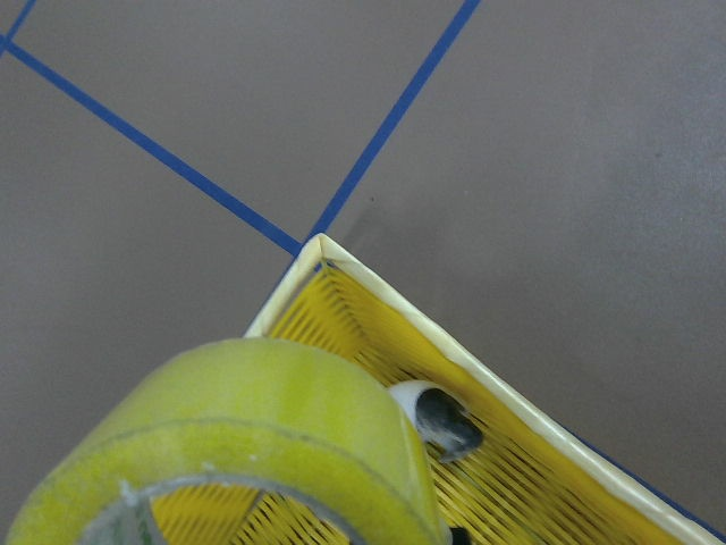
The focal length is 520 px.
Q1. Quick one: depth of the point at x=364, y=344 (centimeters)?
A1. It's roughly 32.3 centimeters from the lens.

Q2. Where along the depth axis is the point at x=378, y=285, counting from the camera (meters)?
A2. It's 0.272 meters away.

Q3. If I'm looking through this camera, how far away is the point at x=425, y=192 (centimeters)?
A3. Roughly 34.4 centimeters.

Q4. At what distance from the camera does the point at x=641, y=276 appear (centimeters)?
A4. The depth is 29.5 centimeters.

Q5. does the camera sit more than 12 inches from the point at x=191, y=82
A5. Yes.

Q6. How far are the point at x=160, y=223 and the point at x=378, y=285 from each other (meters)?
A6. I get 0.217 meters.

